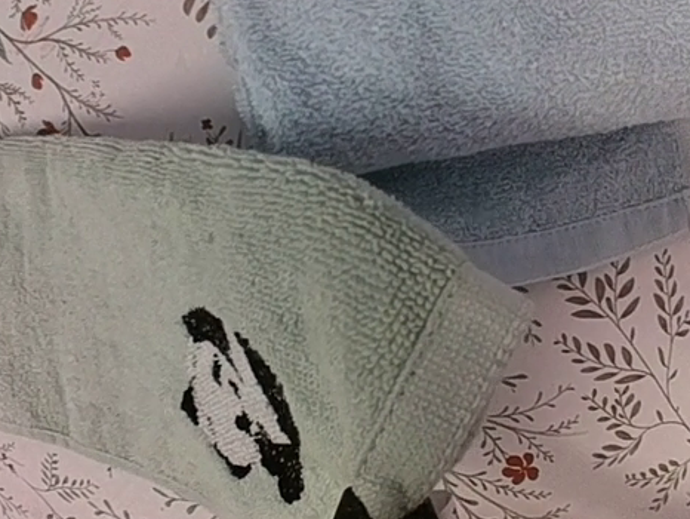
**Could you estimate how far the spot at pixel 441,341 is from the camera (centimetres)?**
8.9

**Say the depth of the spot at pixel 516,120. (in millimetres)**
119

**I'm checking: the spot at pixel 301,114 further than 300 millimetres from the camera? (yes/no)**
no

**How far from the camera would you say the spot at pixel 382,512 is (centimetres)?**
8.3

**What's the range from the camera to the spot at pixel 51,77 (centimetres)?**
17.4

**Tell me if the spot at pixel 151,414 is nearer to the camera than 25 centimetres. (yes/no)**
yes

